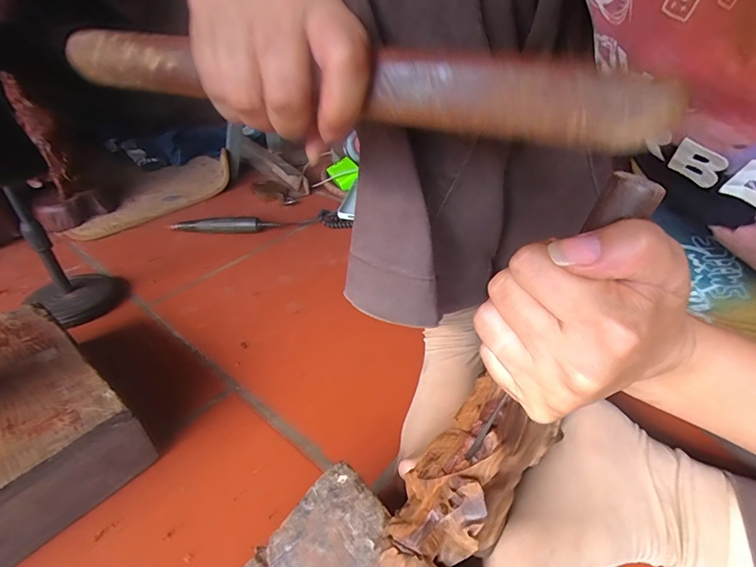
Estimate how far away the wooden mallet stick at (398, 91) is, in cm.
19.0
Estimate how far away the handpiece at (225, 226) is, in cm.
72.4
